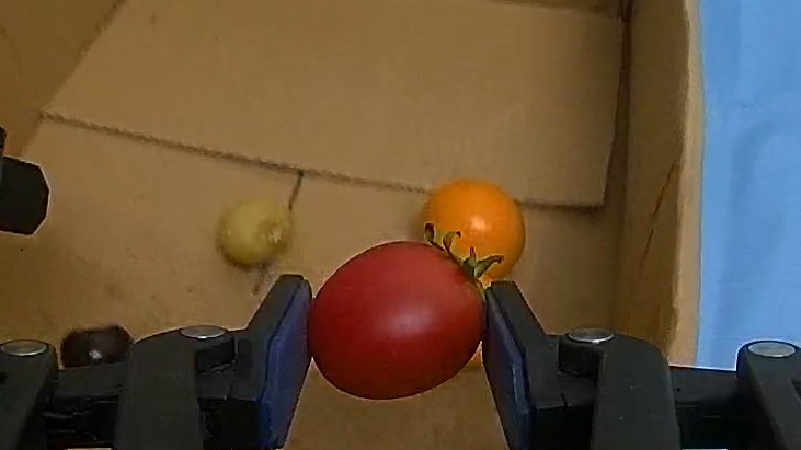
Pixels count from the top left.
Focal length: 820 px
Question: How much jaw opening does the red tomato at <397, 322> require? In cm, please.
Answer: About 2.9 centimeters.

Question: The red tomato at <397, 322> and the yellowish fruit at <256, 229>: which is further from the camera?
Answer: I think the yellowish fruit.

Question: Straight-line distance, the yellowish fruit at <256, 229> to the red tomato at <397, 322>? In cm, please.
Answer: approx 19.0 centimeters

